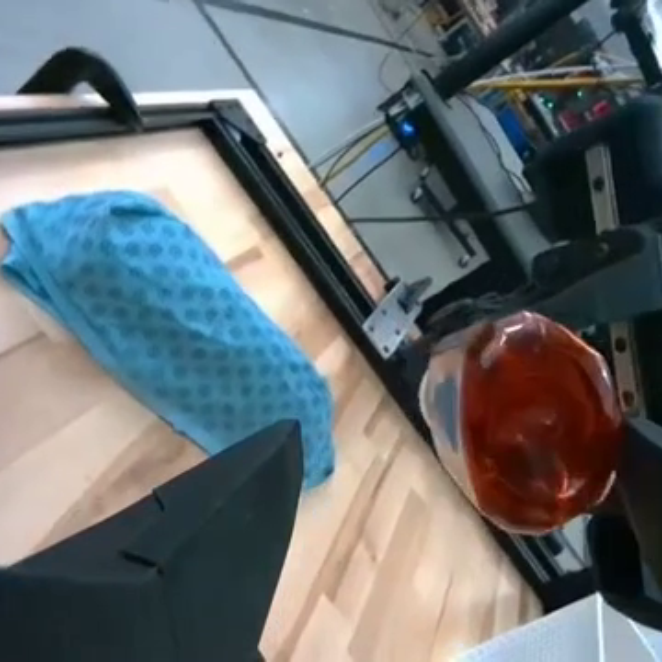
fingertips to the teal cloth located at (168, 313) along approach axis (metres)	0.28
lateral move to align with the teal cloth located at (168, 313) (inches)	left: 7
